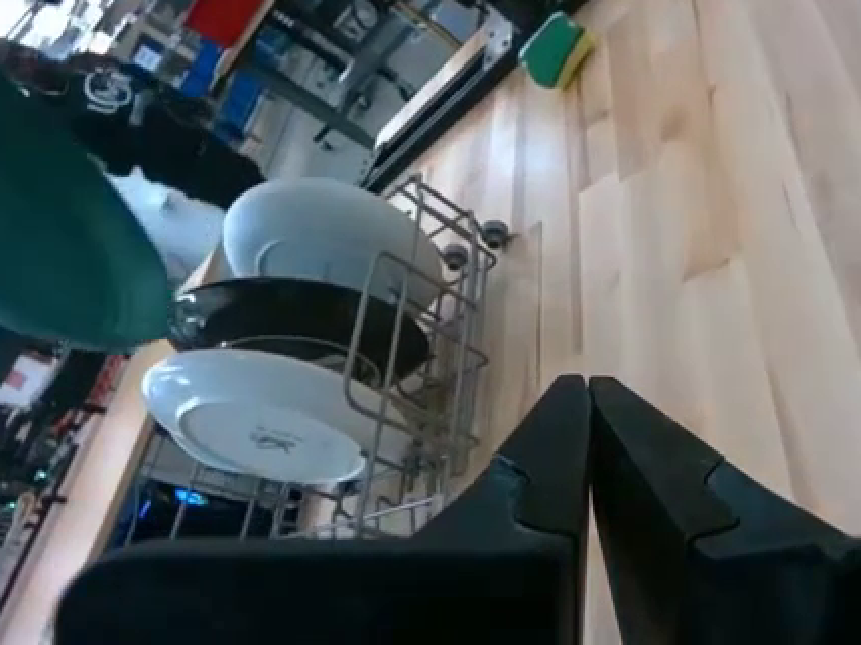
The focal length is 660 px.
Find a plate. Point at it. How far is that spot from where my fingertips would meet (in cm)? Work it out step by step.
Where the fingertips would meet: pixel (588, 403), depth: about 11.0 cm
Plate: pixel (261, 414), depth: about 46.2 cm
Ahead = object depth - fingertip depth = 46.2 - 11.0 = 35.2 cm
Right of the fingertips: about -19.9 cm
Down from the fingertips: about 7.0 cm
Straight-line distance = sqrt(ahead^2 + right^2 + down^2) = sqrt(35.2^2 + (-19.9)^2 + 7.0^2) = 41.0 cm
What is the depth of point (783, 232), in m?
0.373
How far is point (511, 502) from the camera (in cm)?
6.3
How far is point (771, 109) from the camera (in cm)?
42.3
